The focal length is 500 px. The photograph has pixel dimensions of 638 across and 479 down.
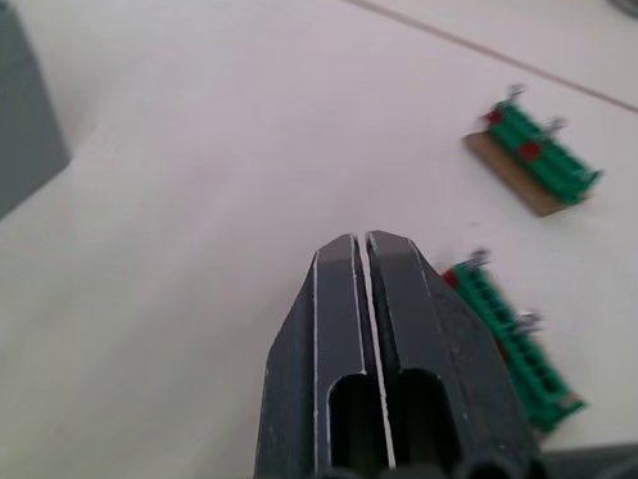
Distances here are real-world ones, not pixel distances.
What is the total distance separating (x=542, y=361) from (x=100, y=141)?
0.473 feet

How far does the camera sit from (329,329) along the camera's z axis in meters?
0.07

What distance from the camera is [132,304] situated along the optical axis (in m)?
0.13

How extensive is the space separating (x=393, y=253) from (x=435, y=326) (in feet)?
0.07

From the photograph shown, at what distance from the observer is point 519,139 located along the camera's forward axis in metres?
0.18

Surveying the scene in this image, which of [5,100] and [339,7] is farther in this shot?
[339,7]

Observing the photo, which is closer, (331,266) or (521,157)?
(331,266)

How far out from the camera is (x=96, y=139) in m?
0.16

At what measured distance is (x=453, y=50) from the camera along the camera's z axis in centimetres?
23.0

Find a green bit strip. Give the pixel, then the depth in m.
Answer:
[515,342], 0.124 m

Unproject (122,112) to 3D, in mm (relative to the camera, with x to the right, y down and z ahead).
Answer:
(-66, -43, 167)

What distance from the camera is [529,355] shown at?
0.12m

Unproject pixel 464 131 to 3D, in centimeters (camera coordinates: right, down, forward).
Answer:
(5.7, -4.2, 19.3)

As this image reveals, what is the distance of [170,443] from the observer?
0.11 m

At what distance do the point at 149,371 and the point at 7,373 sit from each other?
0.03 metres

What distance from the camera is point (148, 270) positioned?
13.7 cm

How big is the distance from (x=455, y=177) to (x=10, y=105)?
0.459 feet
